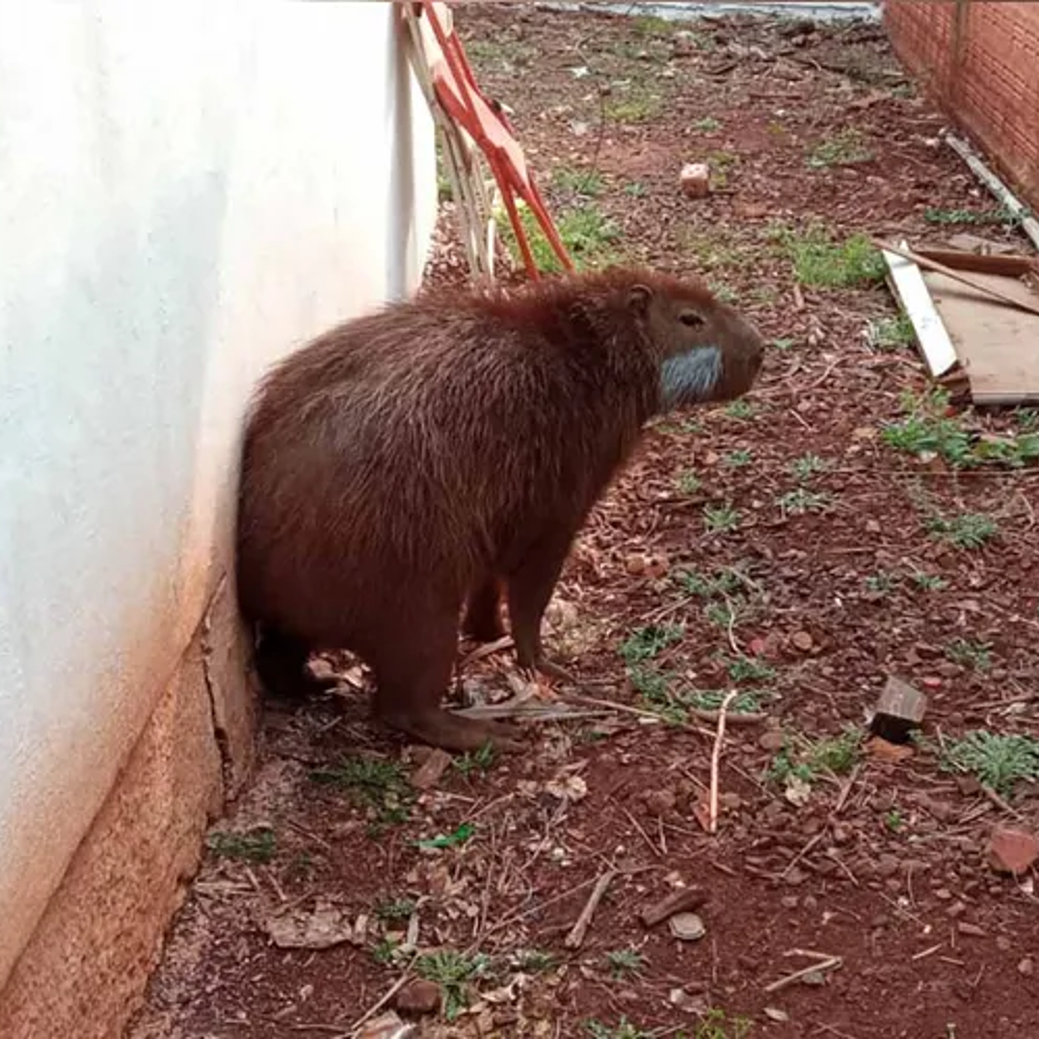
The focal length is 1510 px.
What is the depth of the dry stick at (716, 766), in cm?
360.5
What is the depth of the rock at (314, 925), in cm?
320.7
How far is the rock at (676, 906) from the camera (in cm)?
328.4
